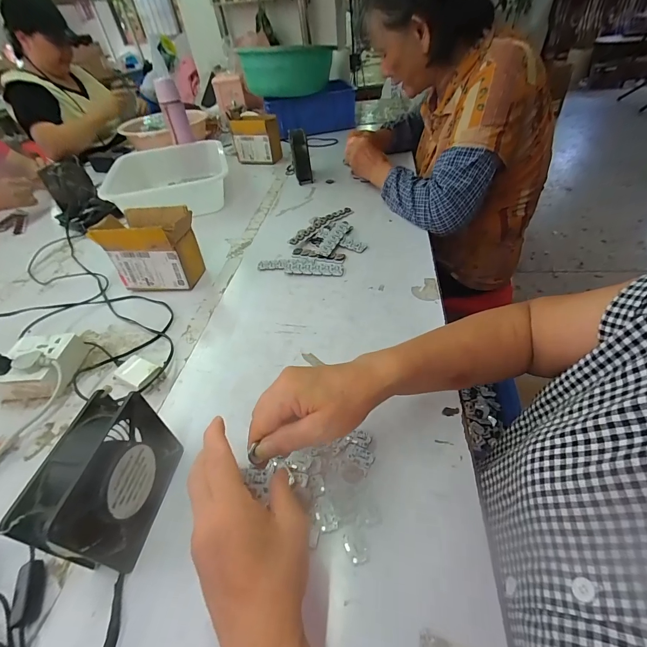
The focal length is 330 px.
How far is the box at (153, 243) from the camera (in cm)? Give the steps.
Endpoints: (87, 236), (195, 237)
True size ≈ 19.8 cm
Size in pixels = sqrt((195 - 87)^2 + (237 - 236)^2) = 108 px
Depth = focal length * true size / size in pixels = 330 * 19.8 / 108 = 60.5 cm
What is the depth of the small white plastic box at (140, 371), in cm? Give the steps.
Endpoints: (123, 363), (151, 380)
True size ≈ 4.7 cm
Size in pixels = sqrt((151 - 123)^2 + (380 - 363)^2) = 33 px
Depth = focal length * true size / size in pixels = 330 * 4.7 / 33 = 47.0 cm
